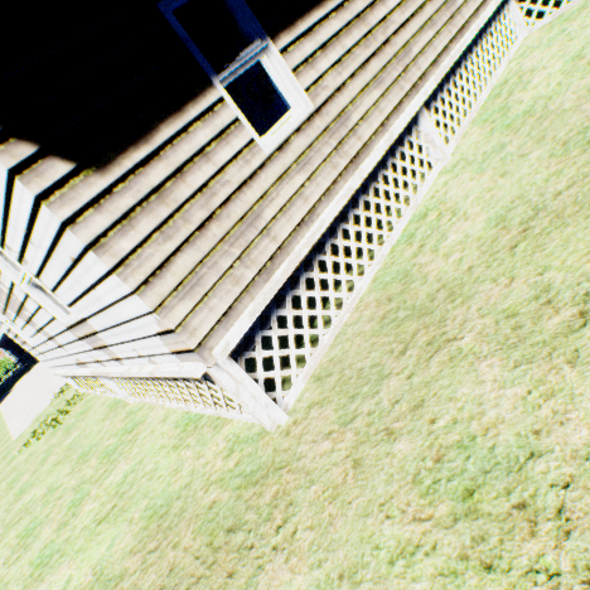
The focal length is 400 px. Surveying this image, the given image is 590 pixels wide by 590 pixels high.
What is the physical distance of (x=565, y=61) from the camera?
6.77m

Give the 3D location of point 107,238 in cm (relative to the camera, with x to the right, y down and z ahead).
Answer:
(-151, -44, 319)

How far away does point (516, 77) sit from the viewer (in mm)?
7723

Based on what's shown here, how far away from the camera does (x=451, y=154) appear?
22.4ft

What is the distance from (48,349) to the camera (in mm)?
8505

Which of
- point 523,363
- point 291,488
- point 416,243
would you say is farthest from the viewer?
point 416,243

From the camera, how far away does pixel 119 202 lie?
10.8ft

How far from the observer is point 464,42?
24.0ft

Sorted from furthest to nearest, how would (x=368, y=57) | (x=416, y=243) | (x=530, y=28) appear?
(x=530, y=28), (x=368, y=57), (x=416, y=243)

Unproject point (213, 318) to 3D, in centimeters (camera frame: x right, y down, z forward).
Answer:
(-76, 23, 366)

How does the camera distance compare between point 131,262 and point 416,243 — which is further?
point 416,243

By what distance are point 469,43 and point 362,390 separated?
716 centimetres

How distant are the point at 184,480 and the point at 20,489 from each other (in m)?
6.52

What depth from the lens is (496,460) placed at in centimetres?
238

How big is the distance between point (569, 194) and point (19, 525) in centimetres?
931

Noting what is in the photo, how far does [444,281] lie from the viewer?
417 cm

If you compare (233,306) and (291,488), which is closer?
(291,488)

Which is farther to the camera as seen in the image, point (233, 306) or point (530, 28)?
point (530, 28)

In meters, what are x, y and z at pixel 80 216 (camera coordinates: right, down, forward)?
(-1.67, -0.60, 3.09)

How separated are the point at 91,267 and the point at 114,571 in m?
3.11

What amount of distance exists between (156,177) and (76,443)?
7.10m

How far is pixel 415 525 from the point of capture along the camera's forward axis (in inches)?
92.4

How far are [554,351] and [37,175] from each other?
3.82 meters
